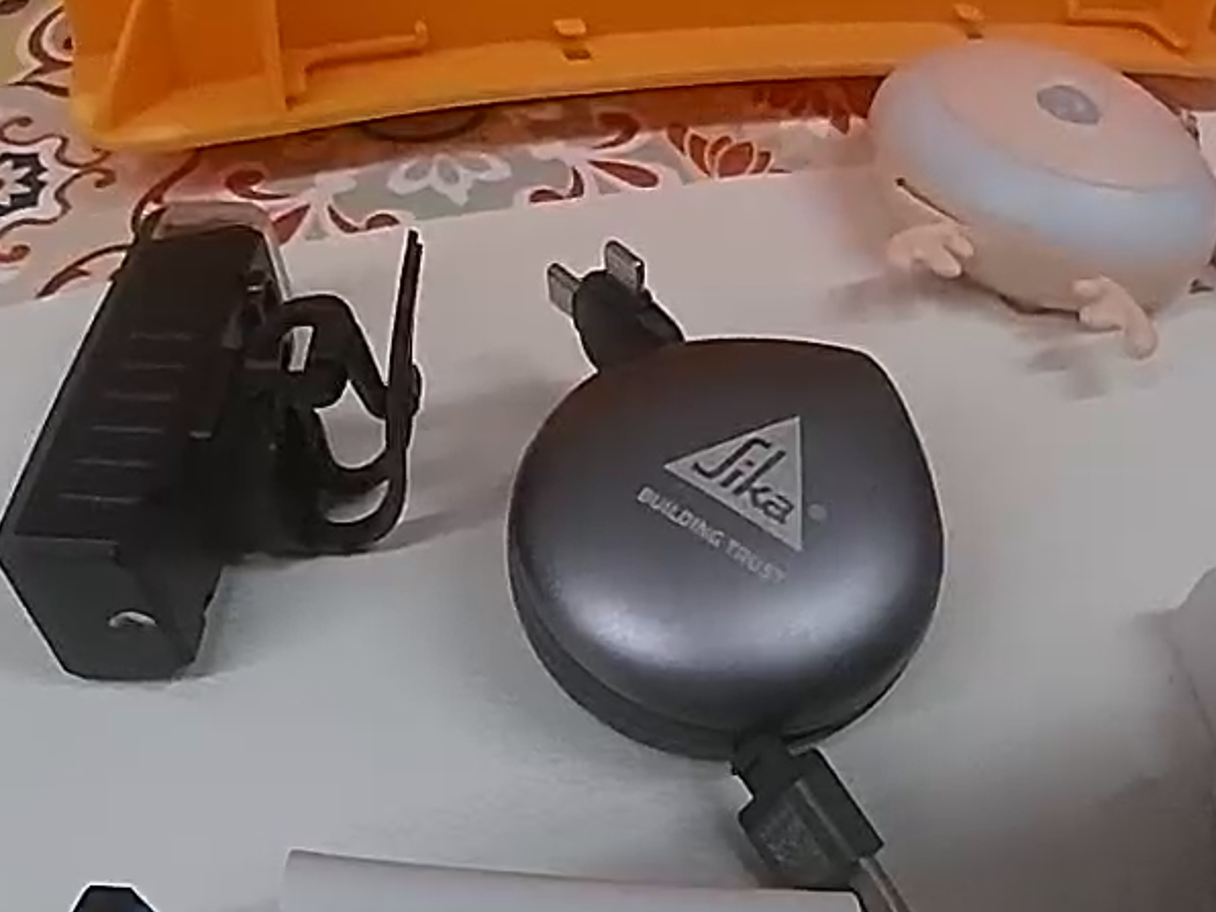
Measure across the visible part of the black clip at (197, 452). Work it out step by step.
Physical size ≈ 5.0 cm
Endpoints: (39, 438), (407, 471)
Size in pixels = sqrt((407 - 39)^2 + (471 - 438)^2) = 369 px
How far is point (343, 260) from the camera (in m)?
0.219
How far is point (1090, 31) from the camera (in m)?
0.251
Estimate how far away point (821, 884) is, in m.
0.135
